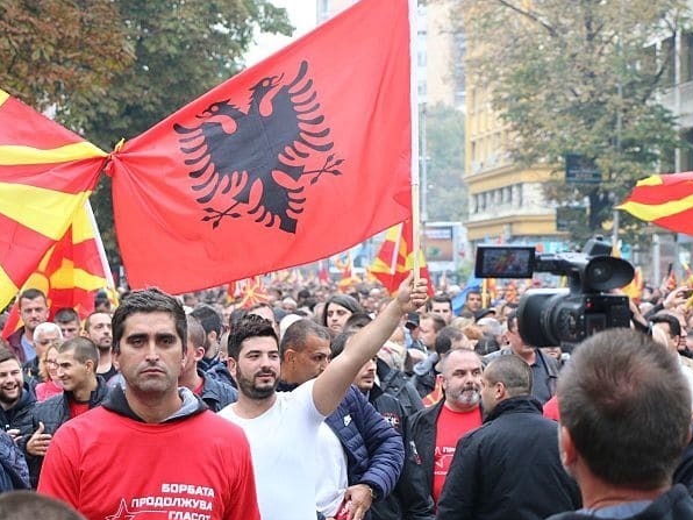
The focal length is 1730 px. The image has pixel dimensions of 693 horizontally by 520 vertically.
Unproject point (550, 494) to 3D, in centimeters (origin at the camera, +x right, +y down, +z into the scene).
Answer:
(82, 95, 702)

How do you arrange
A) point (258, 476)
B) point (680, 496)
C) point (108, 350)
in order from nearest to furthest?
point (680, 496) < point (258, 476) < point (108, 350)

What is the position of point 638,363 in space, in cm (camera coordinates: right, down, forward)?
(57, 20, 337)

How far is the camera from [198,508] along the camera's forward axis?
17.5 feet

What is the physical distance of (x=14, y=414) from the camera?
8784 millimetres

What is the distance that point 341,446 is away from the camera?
25.4 feet

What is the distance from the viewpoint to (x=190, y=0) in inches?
1561

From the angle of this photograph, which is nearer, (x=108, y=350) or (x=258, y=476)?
(x=258, y=476)

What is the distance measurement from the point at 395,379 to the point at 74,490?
15.9 ft

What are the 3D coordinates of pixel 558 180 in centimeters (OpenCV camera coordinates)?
(673, -251, 5495)

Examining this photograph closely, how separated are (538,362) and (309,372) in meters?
3.58

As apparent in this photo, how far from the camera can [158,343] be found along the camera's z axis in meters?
5.48

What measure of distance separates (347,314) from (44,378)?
220 cm

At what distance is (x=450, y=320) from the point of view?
57.4 feet

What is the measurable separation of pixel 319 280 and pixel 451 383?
51615 millimetres

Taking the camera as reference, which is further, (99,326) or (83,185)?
(99,326)

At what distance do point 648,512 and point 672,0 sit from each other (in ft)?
170

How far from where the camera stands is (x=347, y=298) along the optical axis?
41.3ft

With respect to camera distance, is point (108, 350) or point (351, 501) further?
point (108, 350)

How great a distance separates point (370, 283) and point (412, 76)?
36.4 metres

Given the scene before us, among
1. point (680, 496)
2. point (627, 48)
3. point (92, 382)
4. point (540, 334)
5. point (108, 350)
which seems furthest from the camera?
point (627, 48)

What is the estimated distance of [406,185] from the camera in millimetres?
8435

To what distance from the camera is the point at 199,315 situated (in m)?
12.1
